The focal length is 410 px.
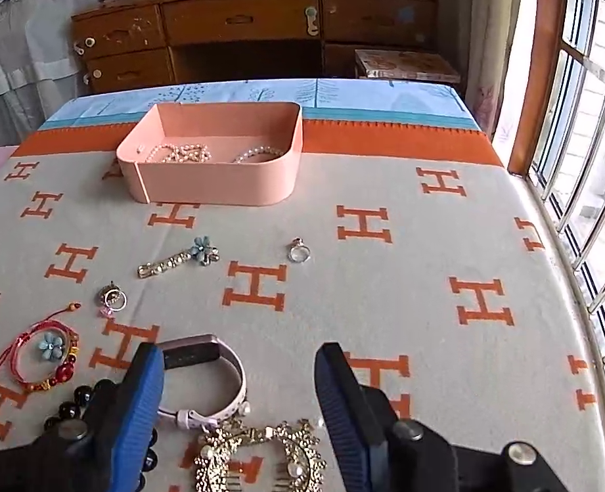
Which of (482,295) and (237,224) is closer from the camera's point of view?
(482,295)

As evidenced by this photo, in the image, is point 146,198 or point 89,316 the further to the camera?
point 146,198

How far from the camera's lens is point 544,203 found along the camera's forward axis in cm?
90.9

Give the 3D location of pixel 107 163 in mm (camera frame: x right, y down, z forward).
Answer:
(-233, -102, 437)

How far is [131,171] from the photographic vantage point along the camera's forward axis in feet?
1.150

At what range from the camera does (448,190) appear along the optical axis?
38.1 centimetres

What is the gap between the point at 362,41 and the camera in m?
1.088

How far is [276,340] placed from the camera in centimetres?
26.6

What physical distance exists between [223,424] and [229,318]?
81 mm

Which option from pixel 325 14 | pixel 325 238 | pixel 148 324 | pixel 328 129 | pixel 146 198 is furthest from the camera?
pixel 325 14

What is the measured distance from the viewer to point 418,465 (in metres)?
0.067

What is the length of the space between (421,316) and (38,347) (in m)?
0.290

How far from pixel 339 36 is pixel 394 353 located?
1.081 metres

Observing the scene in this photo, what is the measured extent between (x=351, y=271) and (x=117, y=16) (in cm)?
123.8

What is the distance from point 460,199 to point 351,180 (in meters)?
0.110

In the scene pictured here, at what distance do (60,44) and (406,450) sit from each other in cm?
158.7

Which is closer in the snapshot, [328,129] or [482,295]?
[482,295]

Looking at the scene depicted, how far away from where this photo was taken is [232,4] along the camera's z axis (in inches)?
40.80

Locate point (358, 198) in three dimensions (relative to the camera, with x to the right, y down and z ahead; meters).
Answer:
(0.053, -0.045, 0.374)

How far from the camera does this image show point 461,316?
0.907 ft

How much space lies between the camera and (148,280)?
0.305m

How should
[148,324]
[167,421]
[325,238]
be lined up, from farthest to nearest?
[325,238]
[148,324]
[167,421]

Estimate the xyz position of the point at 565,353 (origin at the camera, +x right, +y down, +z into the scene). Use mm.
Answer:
(200, 78, 247)
